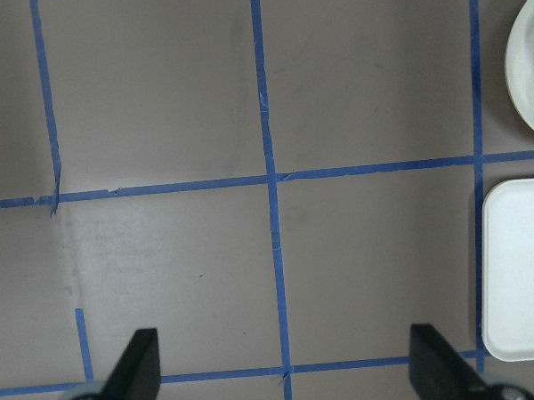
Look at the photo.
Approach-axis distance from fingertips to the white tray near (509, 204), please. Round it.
~0.32 m.
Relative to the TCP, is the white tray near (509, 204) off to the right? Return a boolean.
True
